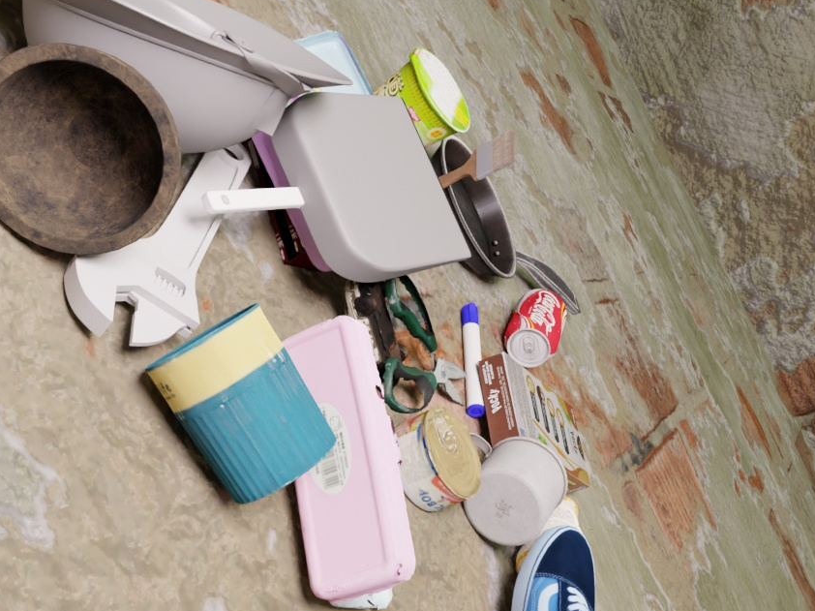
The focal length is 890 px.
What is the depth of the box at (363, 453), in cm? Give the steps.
Edge pixels: (325, 320), (367, 608)
Real size ≈ 21.6 cm
Size in pixels = sqrt((367 - 325)^2 + (608 - 320)^2) = 291 px
Distance = focal length * real size / size in pixels = 890 * 21.6 / 291 = 66.1 cm
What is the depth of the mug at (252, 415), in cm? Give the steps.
Edge pixels: (200, 333), (290, 482)
Real size ≈ 11.6 cm
Size in pixels = sqrt((290 - 200)^2 + (482 - 333)^2) = 174 px
Distance = focal length * real size / size in pixels = 890 * 11.6 / 174 = 59.3 cm
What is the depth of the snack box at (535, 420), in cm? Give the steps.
Edge pixels: (481, 360), (586, 486)
Real size ≈ 17.9 cm
Size in pixels = sqrt((586 - 481)^2 + (486 - 360)^2) = 164 px
Distance = focal length * real size / size in pixels = 890 * 17.9 / 164 = 97.1 cm
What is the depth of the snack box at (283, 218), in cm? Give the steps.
Edge pixels: (245, 143), (308, 271)
Real size ≈ 12.5 cm
Size in pixels = sqrt((308 - 245)^2 + (271 - 143)^2) = 143 px
Distance = focal length * real size / size in pixels = 890 * 12.5 / 143 = 77.8 cm
